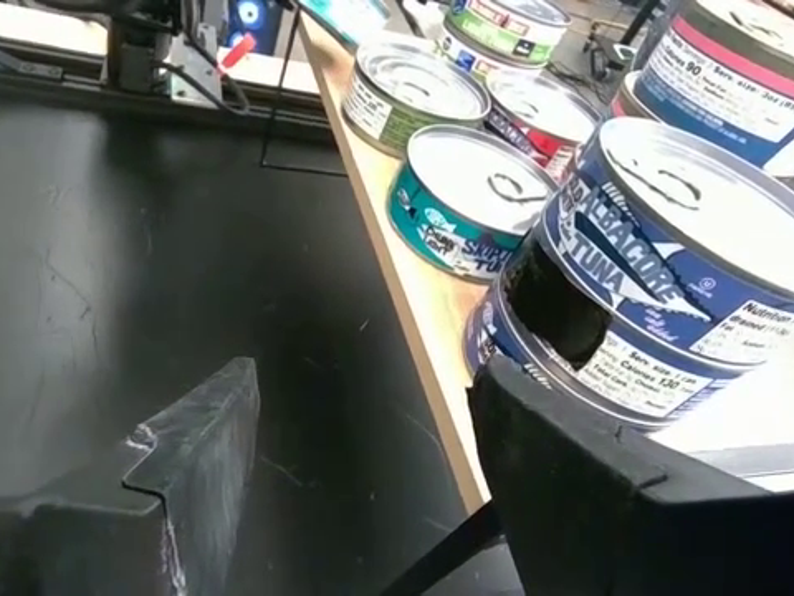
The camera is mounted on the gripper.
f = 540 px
Operator: What's the approach-axis offset to the blue-and-white tuna tin at column 657, row 283 from the fingertips (m)?
Robot: 0.042
Operator: Is the blue-and-white tuna tin at column 657, row 283 to the gripper's left or to its right?
Robot: right
